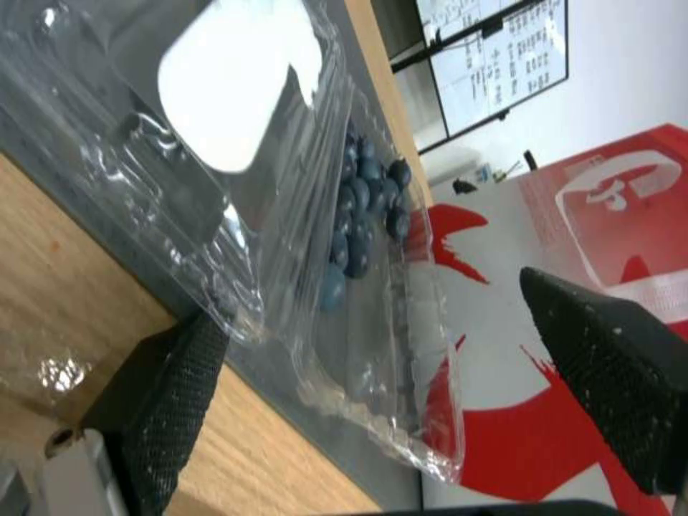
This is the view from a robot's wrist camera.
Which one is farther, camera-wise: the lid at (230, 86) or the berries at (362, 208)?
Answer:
The berries.
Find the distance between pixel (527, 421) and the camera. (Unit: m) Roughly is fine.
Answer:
0.27m.
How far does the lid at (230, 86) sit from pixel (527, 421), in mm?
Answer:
271mm.
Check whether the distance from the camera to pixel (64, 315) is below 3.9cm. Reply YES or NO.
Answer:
NO.
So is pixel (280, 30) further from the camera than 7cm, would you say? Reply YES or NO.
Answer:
YES.
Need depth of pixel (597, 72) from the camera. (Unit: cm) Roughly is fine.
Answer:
246cm.
